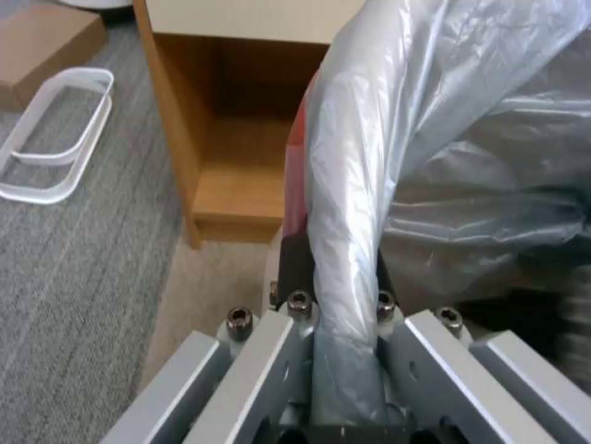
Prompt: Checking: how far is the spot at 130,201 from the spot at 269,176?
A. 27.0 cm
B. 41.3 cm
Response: A.

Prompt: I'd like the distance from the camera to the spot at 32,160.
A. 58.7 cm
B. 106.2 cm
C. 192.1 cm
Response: A.

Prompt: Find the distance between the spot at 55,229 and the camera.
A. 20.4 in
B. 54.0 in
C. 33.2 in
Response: A.

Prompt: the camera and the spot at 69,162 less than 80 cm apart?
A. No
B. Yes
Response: B.

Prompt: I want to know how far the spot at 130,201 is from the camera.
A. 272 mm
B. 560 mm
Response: B.

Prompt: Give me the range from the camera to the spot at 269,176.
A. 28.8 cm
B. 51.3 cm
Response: B.

